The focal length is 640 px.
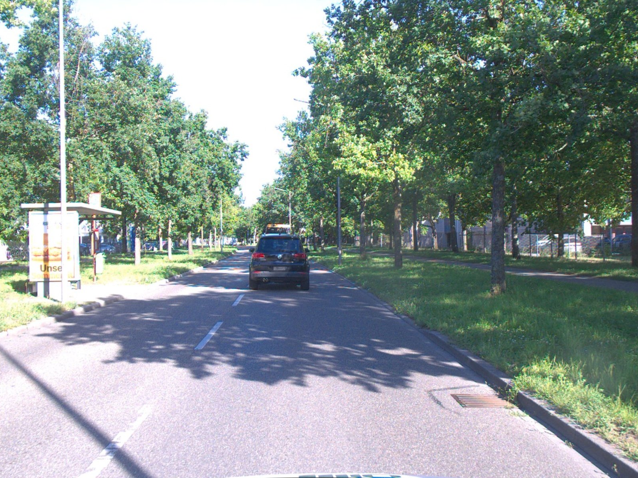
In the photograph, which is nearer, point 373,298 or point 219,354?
point 219,354

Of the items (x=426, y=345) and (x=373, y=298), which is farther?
(x=373, y=298)

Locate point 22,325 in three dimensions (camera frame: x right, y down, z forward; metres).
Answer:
(-5.45, 1.52, 11.81)

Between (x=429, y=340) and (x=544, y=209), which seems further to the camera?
(x=544, y=209)

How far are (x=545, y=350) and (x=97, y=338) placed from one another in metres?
6.93

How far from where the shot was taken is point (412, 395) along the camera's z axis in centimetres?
648

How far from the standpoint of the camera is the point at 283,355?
8653mm

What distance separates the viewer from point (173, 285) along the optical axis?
24012mm

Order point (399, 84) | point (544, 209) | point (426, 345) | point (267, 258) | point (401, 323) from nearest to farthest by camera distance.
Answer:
1. point (426, 345)
2. point (401, 323)
3. point (399, 84)
4. point (267, 258)
5. point (544, 209)

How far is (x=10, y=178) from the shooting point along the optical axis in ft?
69.7

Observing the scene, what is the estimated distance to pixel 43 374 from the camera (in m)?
7.90

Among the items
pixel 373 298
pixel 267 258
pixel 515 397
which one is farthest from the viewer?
pixel 267 258

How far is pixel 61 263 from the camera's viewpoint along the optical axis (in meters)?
18.0

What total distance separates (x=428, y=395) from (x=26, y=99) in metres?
21.2

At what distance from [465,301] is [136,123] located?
52.1 feet

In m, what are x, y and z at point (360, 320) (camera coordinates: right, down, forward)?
(0.80, 1.50, 12.45)

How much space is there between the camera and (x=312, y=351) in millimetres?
9005

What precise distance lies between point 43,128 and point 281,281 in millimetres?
9355

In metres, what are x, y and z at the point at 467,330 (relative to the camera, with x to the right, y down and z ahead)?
(2.26, 1.33, 9.85)

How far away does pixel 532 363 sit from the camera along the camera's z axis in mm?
7320

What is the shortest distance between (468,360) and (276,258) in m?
10.8

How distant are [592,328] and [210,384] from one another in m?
6.07

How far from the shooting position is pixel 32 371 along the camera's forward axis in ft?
26.1
